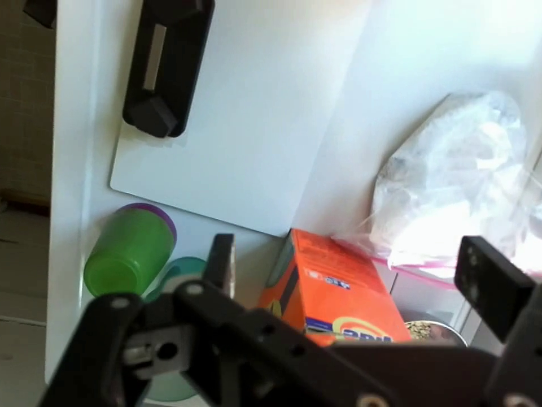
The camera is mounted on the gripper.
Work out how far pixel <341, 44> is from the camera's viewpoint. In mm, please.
~399 millimetres
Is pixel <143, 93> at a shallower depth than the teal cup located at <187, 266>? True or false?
true
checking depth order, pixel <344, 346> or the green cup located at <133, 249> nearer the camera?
pixel <344, 346>
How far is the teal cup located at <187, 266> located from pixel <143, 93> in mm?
~188 millimetres
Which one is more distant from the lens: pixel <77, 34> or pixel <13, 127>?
pixel <13, 127>
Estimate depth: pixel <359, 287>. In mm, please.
~393 millimetres
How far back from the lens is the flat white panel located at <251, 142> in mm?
~430 millimetres
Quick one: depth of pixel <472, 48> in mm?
~404 millimetres
